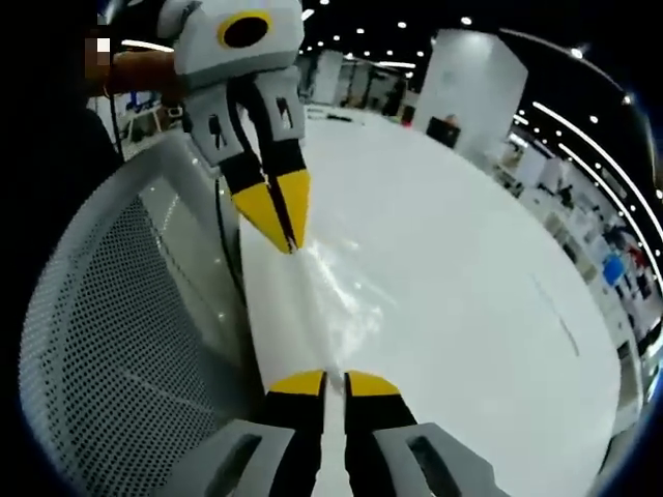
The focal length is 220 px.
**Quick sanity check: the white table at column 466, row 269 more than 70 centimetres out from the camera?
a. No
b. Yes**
a.

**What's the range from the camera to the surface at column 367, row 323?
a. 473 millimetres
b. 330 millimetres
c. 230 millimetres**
c.

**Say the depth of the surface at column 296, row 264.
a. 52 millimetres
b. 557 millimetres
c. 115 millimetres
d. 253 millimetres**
d.

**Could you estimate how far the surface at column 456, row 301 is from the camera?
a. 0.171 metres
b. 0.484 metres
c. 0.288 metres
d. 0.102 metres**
c.

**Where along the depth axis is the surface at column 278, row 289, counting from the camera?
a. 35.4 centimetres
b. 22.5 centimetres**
b.

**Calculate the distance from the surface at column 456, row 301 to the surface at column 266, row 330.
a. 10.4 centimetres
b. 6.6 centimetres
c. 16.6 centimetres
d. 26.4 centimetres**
d.

